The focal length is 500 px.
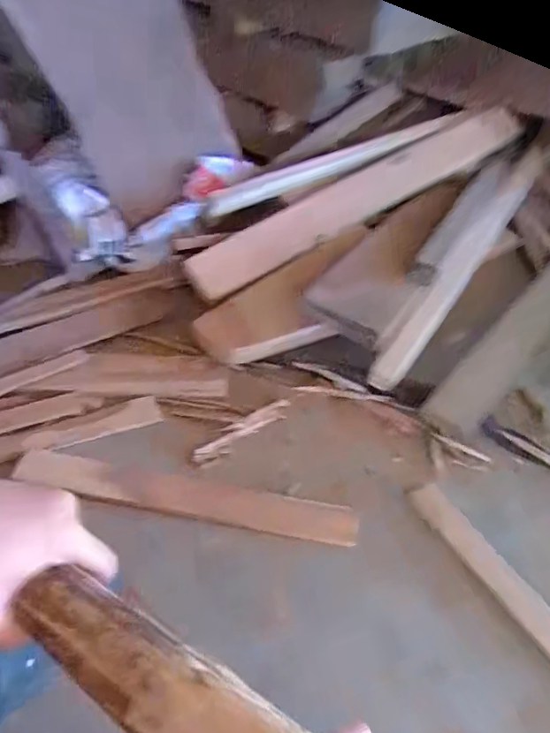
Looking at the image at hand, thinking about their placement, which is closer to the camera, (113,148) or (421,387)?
(421,387)

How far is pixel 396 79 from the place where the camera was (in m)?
0.917

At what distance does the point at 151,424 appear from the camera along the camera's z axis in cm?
68.0

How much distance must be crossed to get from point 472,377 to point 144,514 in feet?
1.518

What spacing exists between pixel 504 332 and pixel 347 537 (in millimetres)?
383

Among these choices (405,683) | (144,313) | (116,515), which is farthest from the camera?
(144,313)

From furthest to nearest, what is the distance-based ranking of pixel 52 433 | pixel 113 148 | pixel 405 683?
pixel 113 148 → pixel 52 433 → pixel 405 683

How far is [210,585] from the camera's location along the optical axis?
0.566 m

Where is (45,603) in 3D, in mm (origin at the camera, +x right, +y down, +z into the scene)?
(-132, 137, 289)

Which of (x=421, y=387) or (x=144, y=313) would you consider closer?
(x=421, y=387)

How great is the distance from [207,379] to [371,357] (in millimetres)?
233

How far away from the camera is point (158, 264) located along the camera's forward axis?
84.0cm

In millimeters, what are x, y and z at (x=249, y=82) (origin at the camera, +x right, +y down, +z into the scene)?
(-46, -523, 925)

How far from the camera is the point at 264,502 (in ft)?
2.010

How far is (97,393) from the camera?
701 mm

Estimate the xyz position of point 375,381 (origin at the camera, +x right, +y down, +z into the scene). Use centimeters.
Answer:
(14.1, 2.0, 70.5)

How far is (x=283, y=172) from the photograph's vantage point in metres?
0.818

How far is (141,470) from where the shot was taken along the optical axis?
63.2cm

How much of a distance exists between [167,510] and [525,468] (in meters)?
0.457

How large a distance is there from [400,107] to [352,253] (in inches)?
15.22

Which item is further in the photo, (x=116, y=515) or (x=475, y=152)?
(x=475, y=152)

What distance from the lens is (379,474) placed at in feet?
2.095

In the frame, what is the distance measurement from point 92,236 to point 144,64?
0.934 ft
